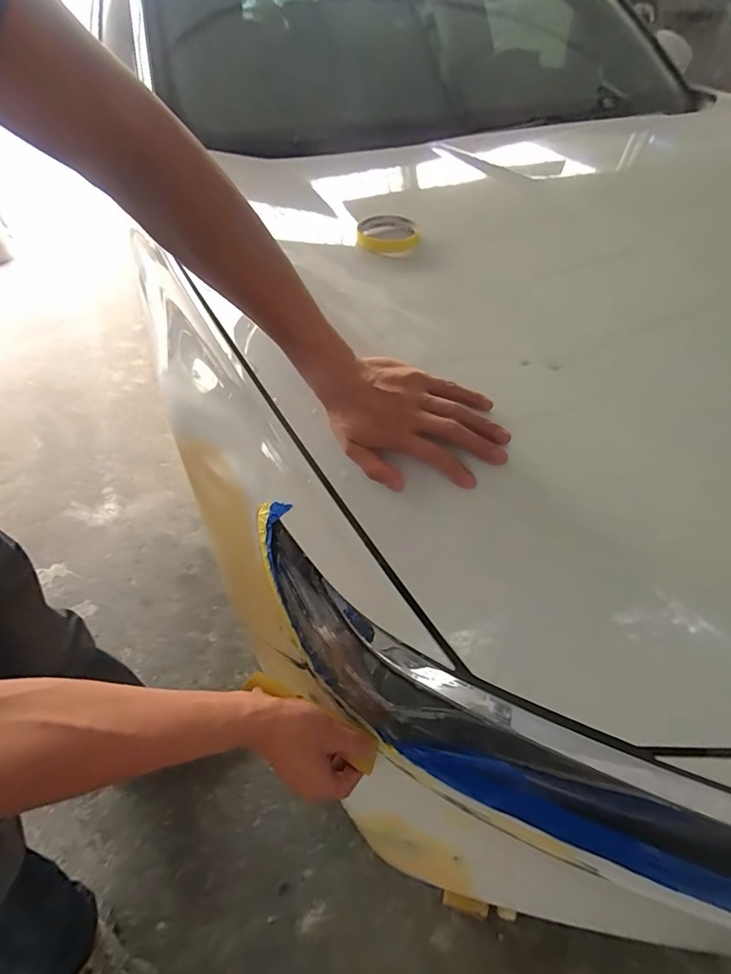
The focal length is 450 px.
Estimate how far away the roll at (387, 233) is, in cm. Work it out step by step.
Endpoints: (356, 236), (419, 236)
Real size ≈ 8.7 cm
Size in pixels = 419 − 356 = 63 px
Depth = focal length × real size / size in pixels = 450 × 8.7 / 63 = 62.1 cm
